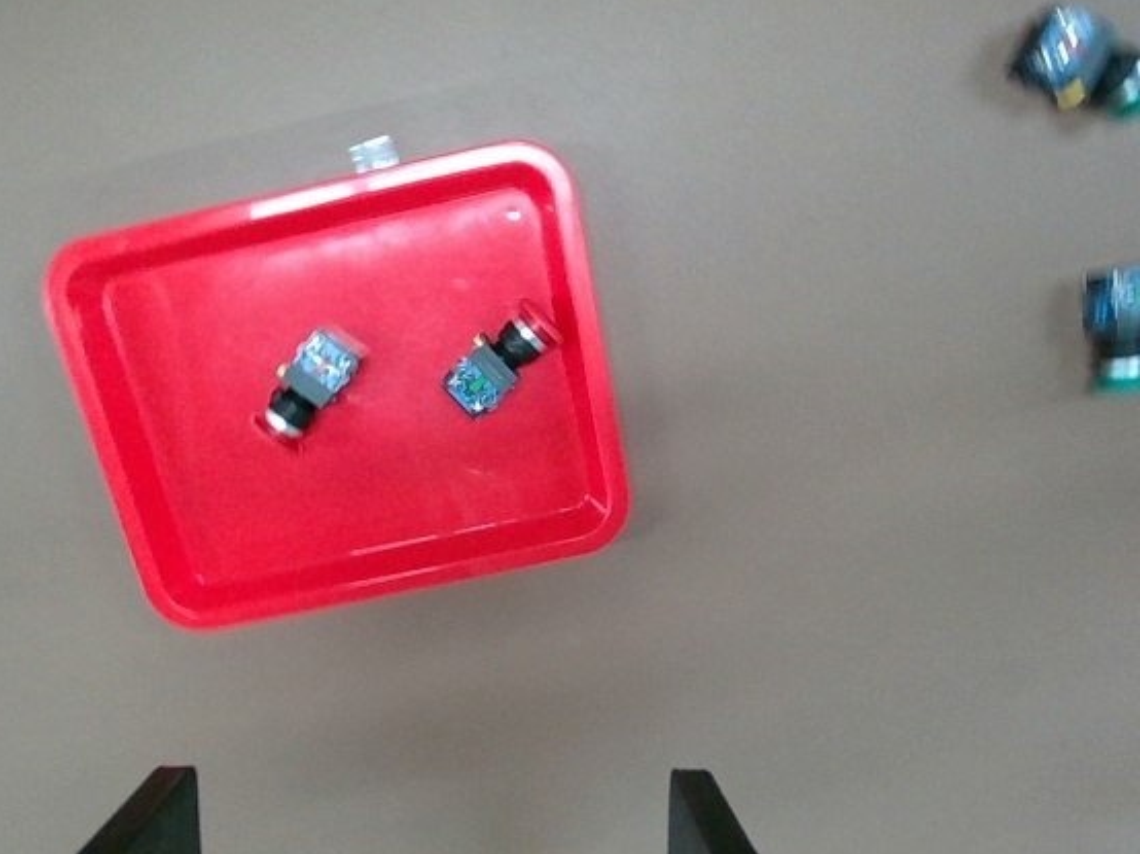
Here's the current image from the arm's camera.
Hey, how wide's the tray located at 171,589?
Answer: Best guess: 33.2 centimeters.
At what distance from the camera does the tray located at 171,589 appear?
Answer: That's 54.3 centimeters.
